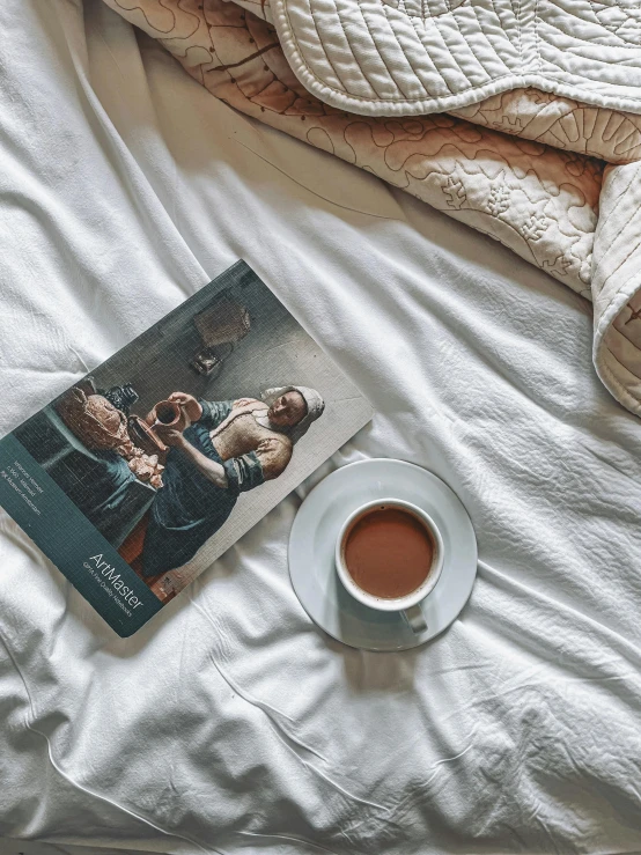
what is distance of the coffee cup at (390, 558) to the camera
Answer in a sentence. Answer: I'd say 784mm.
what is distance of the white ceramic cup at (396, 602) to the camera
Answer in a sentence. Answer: I'd say 769mm.
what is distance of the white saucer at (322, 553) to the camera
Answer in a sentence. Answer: I'd say 791mm.
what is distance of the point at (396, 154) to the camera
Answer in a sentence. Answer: I'd say 807mm.
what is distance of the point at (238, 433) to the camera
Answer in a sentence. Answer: I'd say 801mm.
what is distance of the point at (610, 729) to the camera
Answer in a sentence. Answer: I'd say 747mm.
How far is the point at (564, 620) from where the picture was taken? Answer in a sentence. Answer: I'd estimate 768mm.
